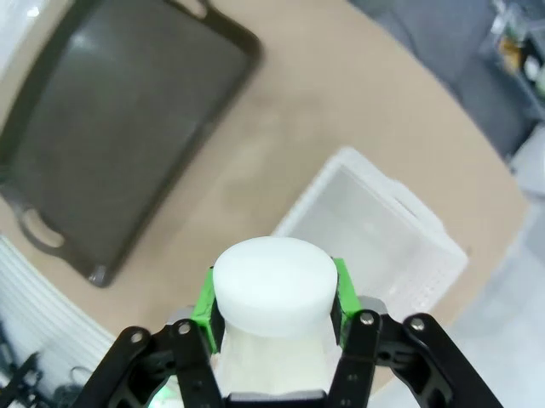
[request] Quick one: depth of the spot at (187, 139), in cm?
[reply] Roughly 35.7 cm.
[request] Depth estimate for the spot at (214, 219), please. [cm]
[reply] Somewhere near 38.5 cm.
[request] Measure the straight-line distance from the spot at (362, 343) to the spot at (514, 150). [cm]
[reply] The distance is about 176.9 cm.
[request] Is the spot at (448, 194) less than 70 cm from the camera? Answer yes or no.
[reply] yes
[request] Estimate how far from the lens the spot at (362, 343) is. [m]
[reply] 0.087 m.
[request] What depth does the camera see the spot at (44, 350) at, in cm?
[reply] Looks like 58.7 cm.
